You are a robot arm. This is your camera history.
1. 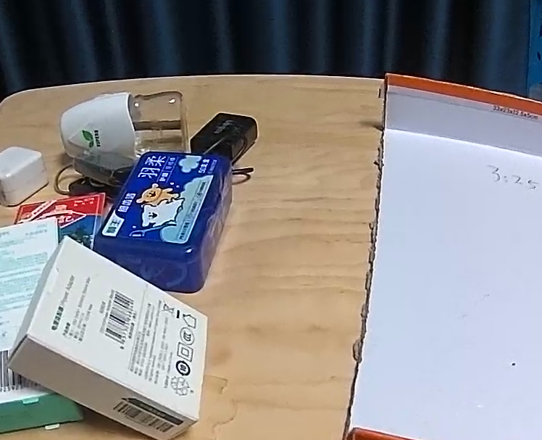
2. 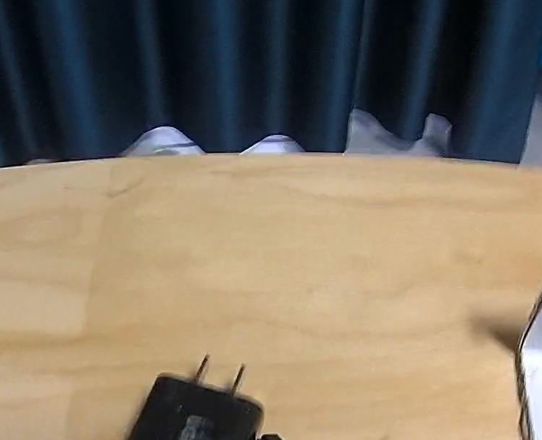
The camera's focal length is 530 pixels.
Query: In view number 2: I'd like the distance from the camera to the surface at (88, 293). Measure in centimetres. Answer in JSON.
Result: {"value_cm": 20.8}
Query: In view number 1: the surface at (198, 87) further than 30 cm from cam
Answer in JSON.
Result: {"value": true}
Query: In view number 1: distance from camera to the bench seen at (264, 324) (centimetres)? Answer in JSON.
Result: {"value_cm": 27.2}
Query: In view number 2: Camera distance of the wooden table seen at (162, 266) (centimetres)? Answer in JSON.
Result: {"value_cm": 22.2}
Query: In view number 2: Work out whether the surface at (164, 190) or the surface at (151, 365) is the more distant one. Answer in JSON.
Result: {"value": "surface at (164, 190)"}
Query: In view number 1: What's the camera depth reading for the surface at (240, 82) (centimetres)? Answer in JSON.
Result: {"value_cm": 54.9}
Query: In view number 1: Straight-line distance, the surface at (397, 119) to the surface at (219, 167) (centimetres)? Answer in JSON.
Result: {"value_cm": 19.1}
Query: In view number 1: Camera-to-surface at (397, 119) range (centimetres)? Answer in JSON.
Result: {"value_cm": 44.6}
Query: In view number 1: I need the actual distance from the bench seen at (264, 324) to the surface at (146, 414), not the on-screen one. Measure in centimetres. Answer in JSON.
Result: {"value_cm": 8.9}
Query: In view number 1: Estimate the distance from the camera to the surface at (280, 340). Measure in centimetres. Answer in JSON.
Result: {"value_cm": 26.4}
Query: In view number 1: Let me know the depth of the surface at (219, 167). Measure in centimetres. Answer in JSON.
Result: {"value_cm": 32.6}
